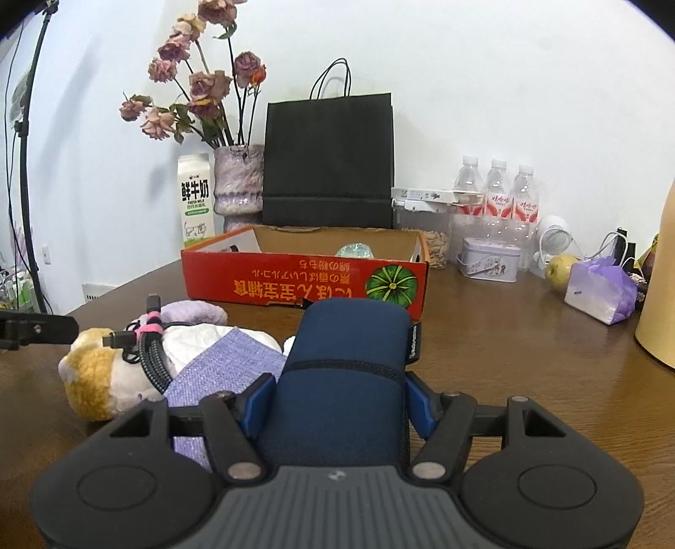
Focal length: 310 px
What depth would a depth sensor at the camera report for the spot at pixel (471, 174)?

Approx. 55.8 centimetres

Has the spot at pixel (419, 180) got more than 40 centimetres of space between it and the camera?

Yep

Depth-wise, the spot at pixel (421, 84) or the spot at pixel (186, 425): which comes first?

The spot at pixel (186, 425)

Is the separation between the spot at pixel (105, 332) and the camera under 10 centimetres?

Nope

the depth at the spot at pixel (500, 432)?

Approx. 8.1 centimetres

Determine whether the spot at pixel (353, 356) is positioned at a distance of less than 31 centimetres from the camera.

Yep

